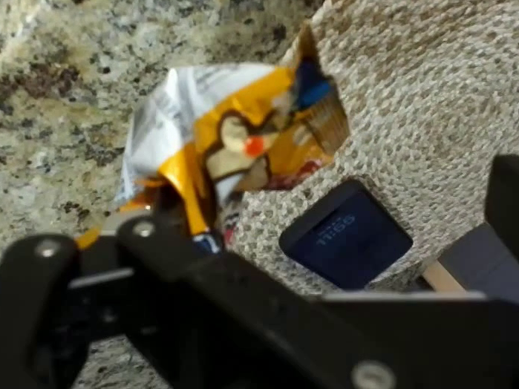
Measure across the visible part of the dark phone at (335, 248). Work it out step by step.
Physical size ~ 7.4 cm
Edges: (310, 271), (383, 207)
Apparent size = sqrt((383 - 310)**2 + (271 - 207)**2) = 97 px
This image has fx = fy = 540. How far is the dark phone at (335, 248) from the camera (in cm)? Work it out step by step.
Distance = focal length * physical size / apparent size = 540 * 7.4 / 97 = 41.2 cm
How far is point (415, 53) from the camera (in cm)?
32.5
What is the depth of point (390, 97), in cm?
34.2
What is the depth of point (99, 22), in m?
0.226
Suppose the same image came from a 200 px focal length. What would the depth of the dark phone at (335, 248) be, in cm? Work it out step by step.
Distance = focal length * physical size / apparent size = 200 * 7.4 / 97 = 15.3 cm
